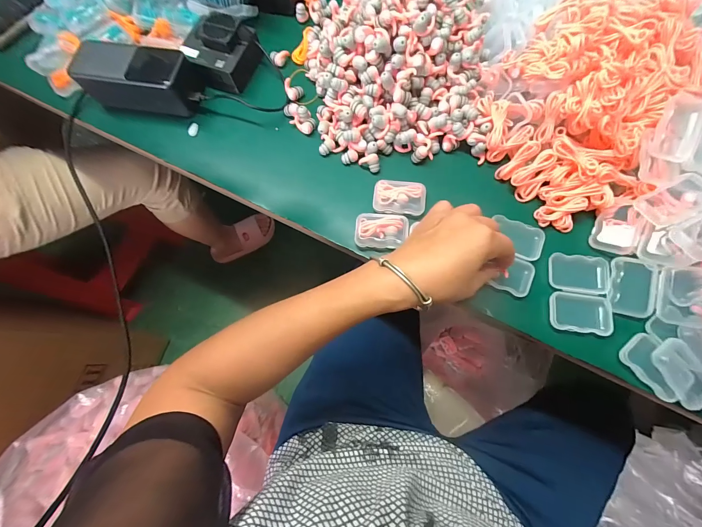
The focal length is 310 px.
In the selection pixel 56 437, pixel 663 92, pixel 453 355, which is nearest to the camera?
pixel 663 92

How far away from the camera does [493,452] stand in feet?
1.422

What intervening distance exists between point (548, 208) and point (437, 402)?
33.2 cm

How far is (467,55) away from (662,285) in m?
0.298

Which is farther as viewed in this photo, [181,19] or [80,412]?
[80,412]

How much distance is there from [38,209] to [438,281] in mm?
698

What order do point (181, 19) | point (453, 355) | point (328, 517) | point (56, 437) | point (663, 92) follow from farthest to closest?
1. point (453, 355)
2. point (56, 437)
3. point (181, 19)
4. point (663, 92)
5. point (328, 517)

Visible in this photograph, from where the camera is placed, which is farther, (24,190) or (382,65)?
(24,190)

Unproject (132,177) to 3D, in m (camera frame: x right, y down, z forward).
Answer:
(-0.440, -0.174, 0.640)

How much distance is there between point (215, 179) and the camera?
1.201 feet

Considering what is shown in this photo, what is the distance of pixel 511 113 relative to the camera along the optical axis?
0.340 meters

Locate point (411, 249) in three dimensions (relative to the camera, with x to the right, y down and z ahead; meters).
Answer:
(0.049, -0.011, 0.252)

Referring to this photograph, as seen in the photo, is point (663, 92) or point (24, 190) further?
point (24, 190)

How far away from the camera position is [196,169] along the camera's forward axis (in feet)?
1.212

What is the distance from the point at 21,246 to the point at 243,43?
0.571 m

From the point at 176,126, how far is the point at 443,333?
33.32 inches

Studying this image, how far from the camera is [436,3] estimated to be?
329 mm

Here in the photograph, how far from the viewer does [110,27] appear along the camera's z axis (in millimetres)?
400

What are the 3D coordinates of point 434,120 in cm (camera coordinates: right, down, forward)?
(9.1, -15.5, 33.7)

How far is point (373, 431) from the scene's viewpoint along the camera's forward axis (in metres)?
0.367

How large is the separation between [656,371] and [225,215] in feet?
3.043

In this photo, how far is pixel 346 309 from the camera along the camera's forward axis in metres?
0.239

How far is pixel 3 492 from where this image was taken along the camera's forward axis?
0.585 meters
